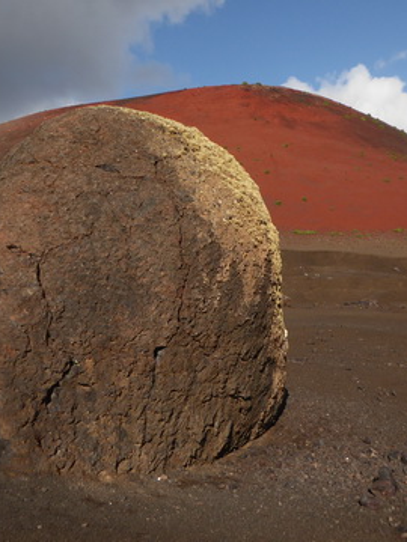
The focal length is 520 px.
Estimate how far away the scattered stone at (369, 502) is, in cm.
307.8
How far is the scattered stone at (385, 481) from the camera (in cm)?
326.2
